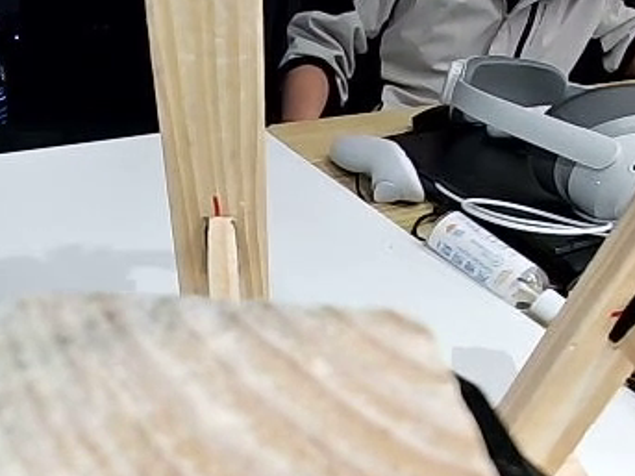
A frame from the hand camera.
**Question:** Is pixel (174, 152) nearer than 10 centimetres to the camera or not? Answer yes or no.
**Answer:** No.

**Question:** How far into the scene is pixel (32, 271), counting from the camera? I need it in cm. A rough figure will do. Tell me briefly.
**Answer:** Roughly 38 centimetres from the viewpoint.

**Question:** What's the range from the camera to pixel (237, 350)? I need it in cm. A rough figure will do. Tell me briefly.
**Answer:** Roughly 6 centimetres from the viewpoint.

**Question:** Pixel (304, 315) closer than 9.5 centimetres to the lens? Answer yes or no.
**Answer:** Yes.

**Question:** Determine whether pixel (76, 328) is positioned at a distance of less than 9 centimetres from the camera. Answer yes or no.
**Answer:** Yes.

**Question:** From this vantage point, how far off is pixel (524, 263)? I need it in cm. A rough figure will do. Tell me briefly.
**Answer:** Approximately 46 centimetres.

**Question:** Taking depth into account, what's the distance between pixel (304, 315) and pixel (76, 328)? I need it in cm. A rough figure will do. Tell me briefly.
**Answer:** Estimated: 3 centimetres.

